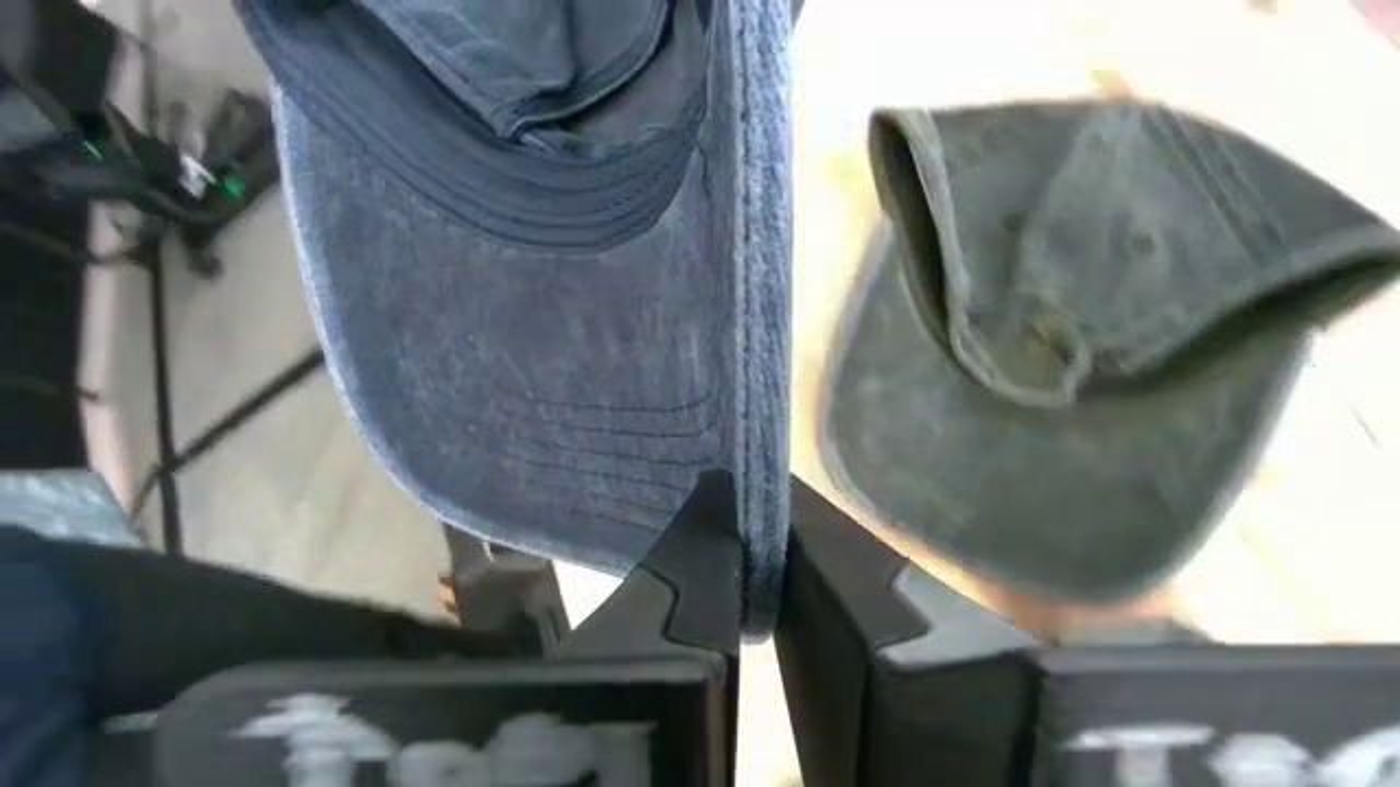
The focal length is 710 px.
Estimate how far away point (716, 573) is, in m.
0.072
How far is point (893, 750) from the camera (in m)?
0.058
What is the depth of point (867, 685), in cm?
6.2
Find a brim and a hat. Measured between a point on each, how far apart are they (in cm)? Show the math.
Brim: at (1066, 499), depth: about 29.1 cm
Hat: at (1116, 259), depth: about 31.2 cm
Offset across the image: about 10.8 cm
Depth offset = 31.2 - 29.1 = 2.1 cm
Straight-line distance = sqrt(offset across the image^2 + depth offset^2) = sqrt(10.8^2 + 2.1^2) = 11.0 cm
